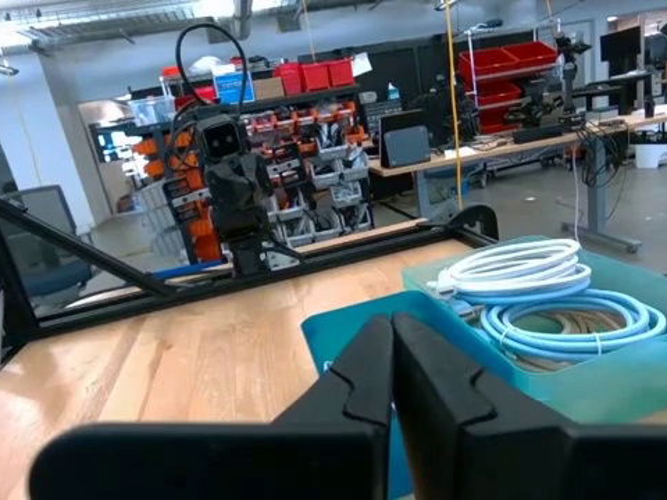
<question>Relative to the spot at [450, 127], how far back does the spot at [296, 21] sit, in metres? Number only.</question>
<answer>1.81</answer>
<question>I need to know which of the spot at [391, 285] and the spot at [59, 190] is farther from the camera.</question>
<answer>spot at [59, 190]</answer>
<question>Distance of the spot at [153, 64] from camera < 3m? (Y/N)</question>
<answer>N</answer>
